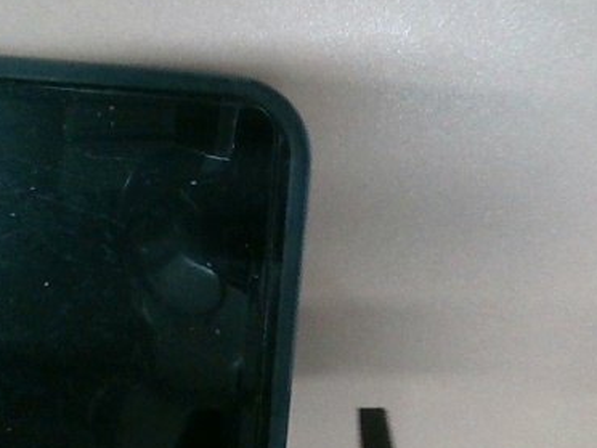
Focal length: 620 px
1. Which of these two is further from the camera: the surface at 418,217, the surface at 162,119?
surface at 418,217
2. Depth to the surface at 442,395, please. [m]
0.230
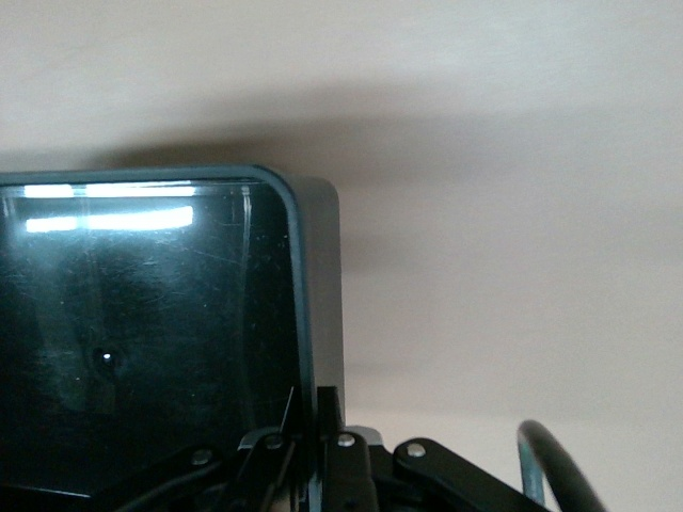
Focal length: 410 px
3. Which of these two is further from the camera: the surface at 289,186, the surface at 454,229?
surface at 454,229
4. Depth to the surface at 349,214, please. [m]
0.317
